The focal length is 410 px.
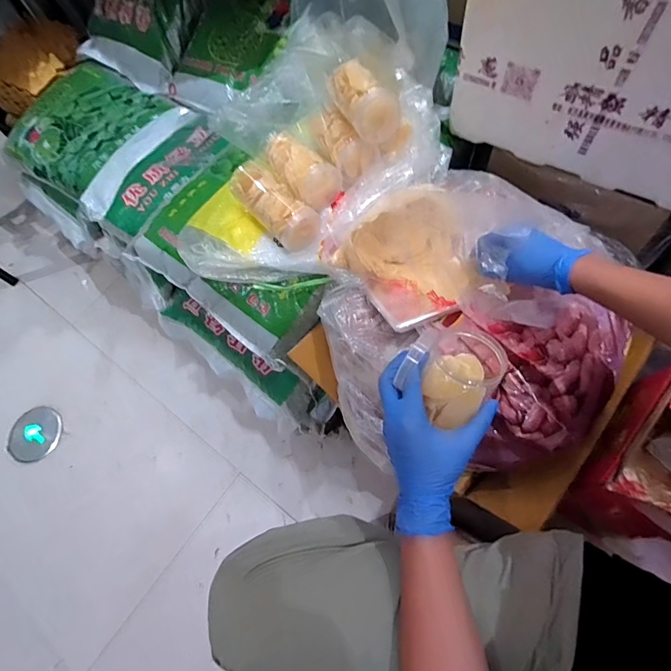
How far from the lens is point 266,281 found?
0.690 metres

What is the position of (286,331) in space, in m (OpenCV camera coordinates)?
(-0.087, -0.007, 0.726)

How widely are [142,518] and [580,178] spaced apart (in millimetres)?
1272

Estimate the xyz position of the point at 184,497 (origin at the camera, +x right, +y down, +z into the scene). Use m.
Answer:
(-0.413, 0.445, 1.115)

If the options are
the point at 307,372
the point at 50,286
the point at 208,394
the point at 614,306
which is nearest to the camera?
the point at 614,306

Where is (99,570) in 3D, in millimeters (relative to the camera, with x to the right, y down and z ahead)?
(-595, 591, 1024)

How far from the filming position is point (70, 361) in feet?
4.192

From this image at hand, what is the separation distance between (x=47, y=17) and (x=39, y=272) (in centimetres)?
78.9

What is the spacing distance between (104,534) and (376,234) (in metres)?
1.046

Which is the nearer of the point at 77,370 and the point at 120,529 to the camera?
the point at 120,529

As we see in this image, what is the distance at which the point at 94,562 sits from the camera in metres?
1.029

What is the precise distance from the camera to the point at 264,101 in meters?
0.677

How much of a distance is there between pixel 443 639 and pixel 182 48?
125.1 cm

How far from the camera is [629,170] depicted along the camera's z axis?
0.648m

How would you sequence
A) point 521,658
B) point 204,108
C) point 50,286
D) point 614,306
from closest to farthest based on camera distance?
point 521,658
point 614,306
point 204,108
point 50,286

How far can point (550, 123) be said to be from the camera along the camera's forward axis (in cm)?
65.4

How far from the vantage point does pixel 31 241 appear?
1439 millimetres

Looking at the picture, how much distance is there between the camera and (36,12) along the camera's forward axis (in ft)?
4.079

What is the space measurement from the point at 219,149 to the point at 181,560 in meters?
1.011

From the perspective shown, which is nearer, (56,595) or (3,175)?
(56,595)

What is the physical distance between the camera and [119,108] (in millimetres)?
1006

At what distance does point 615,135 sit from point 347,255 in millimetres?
442

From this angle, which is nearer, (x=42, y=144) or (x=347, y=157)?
(x=347, y=157)
